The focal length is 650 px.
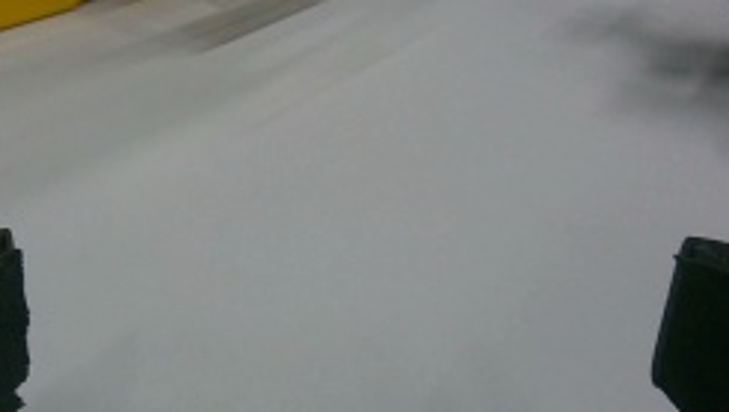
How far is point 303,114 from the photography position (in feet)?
0.942

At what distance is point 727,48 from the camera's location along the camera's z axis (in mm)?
457

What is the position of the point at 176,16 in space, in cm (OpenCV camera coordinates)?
(-10.2, -10.3, 34.2)

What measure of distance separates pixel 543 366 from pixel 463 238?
0.057 metres

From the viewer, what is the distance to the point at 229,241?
0.212 m

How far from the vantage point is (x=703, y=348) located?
0.087 m

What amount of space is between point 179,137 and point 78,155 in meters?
0.040

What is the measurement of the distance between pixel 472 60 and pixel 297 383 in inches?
9.64

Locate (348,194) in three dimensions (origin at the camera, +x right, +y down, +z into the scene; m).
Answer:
(-0.007, -0.004, 0.248)

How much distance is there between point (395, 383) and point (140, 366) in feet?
0.233

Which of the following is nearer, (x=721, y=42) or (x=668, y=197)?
(x=668, y=197)

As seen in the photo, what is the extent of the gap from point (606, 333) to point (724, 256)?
0.142m

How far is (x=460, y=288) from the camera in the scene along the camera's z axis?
0.723 feet

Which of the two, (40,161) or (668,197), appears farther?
(668,197)

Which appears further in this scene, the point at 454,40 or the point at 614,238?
the point at 454,40

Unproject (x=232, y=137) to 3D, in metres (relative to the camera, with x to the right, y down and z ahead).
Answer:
(-0.054, -0.028, 0.260)

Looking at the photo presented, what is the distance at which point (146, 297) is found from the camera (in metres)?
0.185

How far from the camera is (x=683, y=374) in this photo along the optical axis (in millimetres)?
90

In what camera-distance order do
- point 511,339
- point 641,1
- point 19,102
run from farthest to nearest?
point 641,1, point 19,102, point 511,339

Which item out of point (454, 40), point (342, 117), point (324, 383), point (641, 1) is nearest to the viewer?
point (324, 383)

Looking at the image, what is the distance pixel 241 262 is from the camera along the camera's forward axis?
0.205 meters

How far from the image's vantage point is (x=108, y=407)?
154 mm

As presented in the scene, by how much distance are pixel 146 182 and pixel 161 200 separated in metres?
0.011
